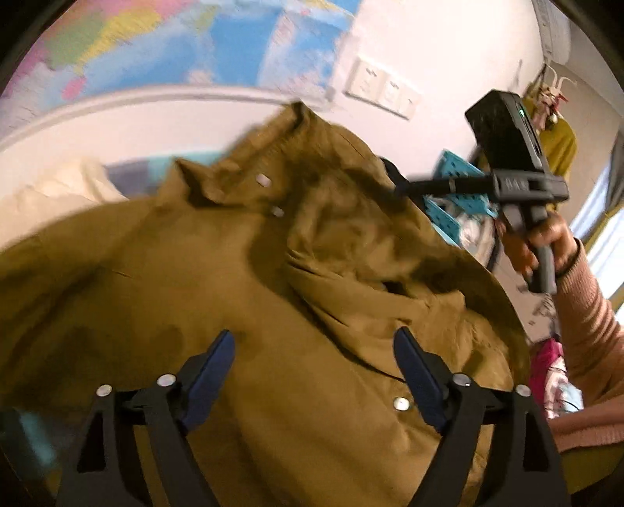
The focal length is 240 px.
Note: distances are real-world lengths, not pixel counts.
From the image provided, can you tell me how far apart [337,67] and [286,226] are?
0.309m

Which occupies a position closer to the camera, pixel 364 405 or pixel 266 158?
pixel 364 405

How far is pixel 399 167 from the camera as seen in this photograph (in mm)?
639

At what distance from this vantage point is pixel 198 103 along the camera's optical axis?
0.814 feet

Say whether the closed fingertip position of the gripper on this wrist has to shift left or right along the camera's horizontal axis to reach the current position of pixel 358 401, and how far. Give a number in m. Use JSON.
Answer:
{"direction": "right", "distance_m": 0.036}

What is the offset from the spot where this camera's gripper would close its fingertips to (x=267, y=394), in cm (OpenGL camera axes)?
(-3.3, -5.6, -2.4)

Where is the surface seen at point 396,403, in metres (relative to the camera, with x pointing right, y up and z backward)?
(0.074, -0.120, -0.182)

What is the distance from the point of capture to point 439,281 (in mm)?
283

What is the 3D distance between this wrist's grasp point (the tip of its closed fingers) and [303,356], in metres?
0.066

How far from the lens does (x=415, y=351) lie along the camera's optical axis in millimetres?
86

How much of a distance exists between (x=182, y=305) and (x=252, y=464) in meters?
0.131

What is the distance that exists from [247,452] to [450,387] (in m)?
0.134

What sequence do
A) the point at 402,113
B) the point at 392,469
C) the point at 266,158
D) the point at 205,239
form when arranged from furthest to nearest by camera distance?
the point at 402,113
the point at 266,158
the point at 205,239
the point at 392,469

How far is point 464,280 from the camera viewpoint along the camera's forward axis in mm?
271

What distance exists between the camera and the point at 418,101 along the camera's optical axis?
46.1cm

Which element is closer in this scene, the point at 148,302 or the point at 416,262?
the point at 148,302

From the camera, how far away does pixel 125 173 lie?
0.793 ft

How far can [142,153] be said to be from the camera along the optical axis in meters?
0.248

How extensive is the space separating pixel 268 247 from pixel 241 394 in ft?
0.503

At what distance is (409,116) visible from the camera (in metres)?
0.487

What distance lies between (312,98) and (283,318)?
0.365m

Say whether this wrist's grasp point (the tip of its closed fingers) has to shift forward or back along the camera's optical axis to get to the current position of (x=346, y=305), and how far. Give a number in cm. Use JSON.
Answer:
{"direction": "forward", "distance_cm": 7.7}

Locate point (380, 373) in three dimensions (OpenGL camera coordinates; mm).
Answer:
(60, -96, -201)

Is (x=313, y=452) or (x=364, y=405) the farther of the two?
(x=364, y=405)

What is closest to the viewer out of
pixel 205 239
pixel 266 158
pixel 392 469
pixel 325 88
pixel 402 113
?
pixel 392 469

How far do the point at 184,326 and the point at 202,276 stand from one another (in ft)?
0.171

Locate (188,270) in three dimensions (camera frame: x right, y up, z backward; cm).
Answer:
(-11.3, -0.2, -19.6)
